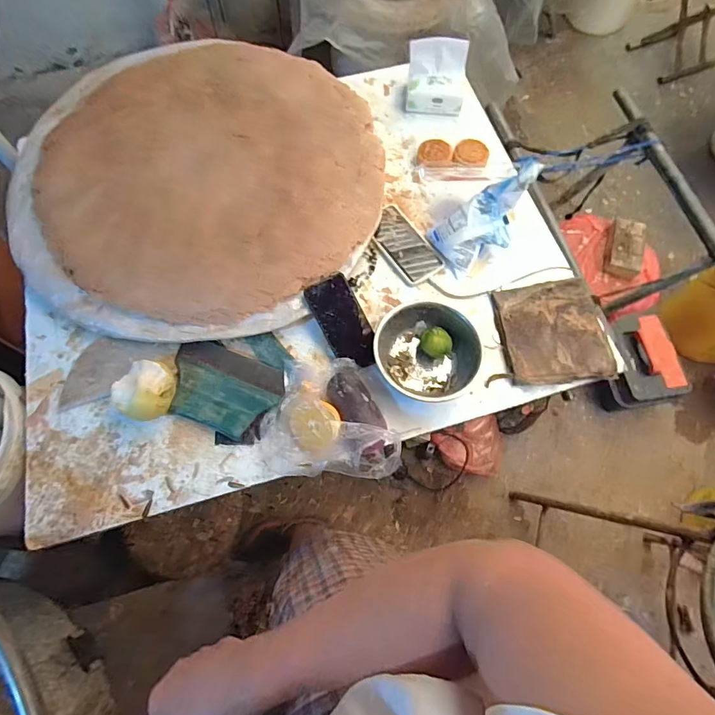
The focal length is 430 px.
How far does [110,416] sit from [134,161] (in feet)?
1.49

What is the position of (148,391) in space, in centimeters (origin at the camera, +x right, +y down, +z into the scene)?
(-30.0, 4.9, 61.9)

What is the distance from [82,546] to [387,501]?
30.53 inches

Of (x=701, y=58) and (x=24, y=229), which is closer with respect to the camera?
(x=24, y=229)

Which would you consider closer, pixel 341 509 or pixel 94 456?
pixel 94 456

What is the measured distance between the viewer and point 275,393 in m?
0.68

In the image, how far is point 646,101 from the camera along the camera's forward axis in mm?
1919

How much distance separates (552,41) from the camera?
6.545 ft

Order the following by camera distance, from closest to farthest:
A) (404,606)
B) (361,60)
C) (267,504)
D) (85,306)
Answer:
(404,606)
(85,306)
(267,504)
(361,60)

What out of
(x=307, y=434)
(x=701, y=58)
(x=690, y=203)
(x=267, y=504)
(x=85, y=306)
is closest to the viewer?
(x=307, y=434)

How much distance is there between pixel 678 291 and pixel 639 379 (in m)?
0.38

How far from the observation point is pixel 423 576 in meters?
0.31

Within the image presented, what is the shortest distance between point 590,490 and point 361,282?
1048mm

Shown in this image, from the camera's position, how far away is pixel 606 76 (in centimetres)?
195.1

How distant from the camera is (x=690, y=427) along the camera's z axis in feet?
4.62

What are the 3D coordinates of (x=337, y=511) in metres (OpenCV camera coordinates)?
(-0.060, 0.448, 1.271)

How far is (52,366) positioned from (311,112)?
649 mm

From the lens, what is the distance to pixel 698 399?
1.42 meters

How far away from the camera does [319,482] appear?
1.29m

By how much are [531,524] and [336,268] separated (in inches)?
39.08

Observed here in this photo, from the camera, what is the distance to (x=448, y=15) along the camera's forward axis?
57.21 inches

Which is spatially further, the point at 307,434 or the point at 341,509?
the point at 341,509

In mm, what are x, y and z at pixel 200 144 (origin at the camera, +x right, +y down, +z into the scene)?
(-289, -393, 782)
